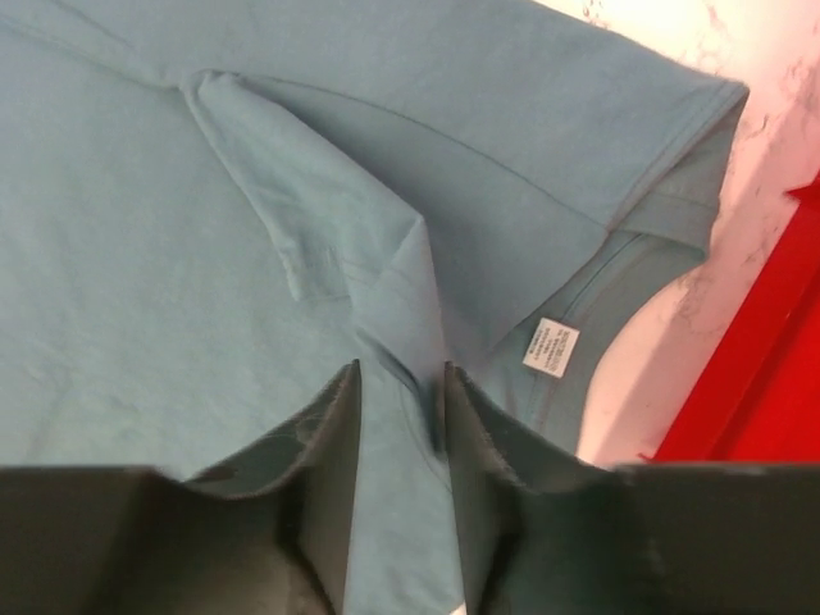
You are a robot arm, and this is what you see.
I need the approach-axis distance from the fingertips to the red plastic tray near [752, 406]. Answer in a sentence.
Projected onto the approach axis, the distance from the fingertips to the red plastic tray near [752, 406] comes to 0.011 m.
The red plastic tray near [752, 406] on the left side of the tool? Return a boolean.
False
